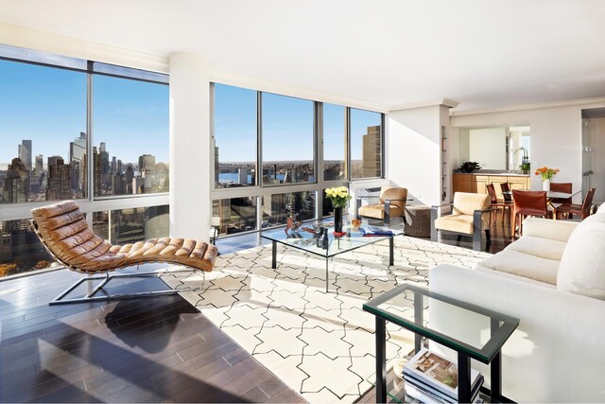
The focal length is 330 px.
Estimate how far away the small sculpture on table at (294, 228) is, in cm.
427.0
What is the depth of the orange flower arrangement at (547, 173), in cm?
571.3
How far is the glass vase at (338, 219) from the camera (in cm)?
417.0
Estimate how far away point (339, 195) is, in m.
4.074
